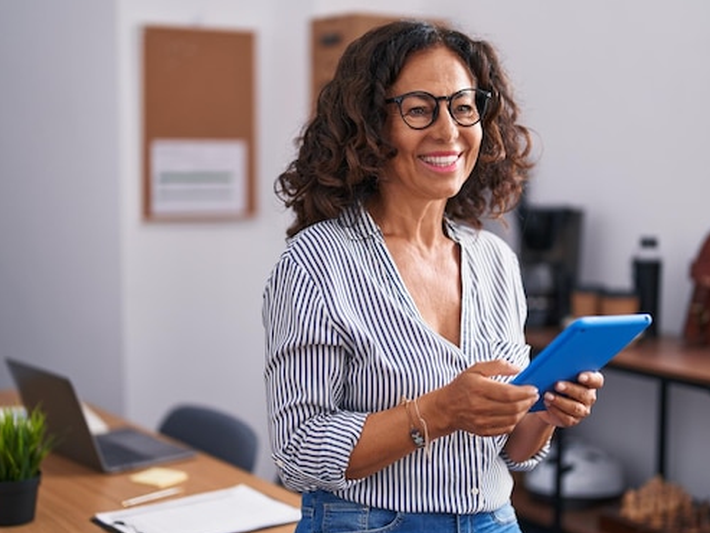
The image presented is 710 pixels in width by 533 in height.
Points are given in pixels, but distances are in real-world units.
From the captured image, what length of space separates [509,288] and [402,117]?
378 mm

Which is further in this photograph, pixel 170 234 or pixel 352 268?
pixel 170 234

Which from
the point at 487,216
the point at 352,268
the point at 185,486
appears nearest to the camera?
the point at 352,268

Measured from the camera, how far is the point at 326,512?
1.72 meters

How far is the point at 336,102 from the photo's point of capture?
72.2 inches

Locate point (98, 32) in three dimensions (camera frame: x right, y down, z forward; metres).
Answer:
(-0.99, -0.91, 4.48)

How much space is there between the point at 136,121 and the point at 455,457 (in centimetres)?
300

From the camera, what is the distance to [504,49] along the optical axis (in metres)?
4.51

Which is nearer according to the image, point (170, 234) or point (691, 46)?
point (691, 46)

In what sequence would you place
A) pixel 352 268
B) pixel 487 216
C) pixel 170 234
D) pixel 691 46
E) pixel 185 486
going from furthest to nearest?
pixel 170 234 > pixel 691 46 > pixel 185 486 > pixel 487 216 > pixel 352 268

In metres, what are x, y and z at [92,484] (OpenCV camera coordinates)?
(-0.59, 0.49, 2.60)

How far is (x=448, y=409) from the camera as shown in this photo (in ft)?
5.26

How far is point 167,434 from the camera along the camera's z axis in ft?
10.6

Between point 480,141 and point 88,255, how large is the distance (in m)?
3.12

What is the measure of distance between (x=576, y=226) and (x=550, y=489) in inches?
36.7

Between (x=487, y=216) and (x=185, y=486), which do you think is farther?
(x=185, y=486)

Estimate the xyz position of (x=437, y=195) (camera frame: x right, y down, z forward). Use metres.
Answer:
(0.13, -0.11, 1.80)

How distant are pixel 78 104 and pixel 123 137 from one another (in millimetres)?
382

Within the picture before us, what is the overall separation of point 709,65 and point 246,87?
1848 millimetres

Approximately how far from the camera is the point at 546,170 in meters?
4.40

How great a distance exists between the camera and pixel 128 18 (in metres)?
4.38

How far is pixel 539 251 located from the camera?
4.12m

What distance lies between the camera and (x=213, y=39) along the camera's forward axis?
14.9ft
